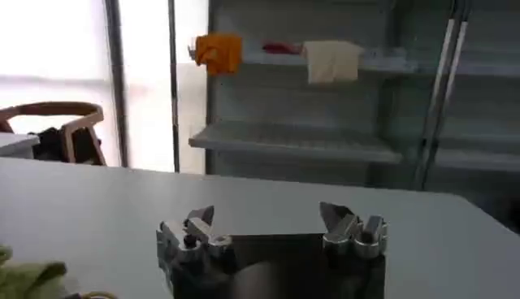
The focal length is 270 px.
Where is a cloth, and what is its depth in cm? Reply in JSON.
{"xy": [219, 47], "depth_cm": 104.1}
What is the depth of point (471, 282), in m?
0.335
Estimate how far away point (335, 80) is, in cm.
104.7
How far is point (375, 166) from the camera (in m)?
1.470
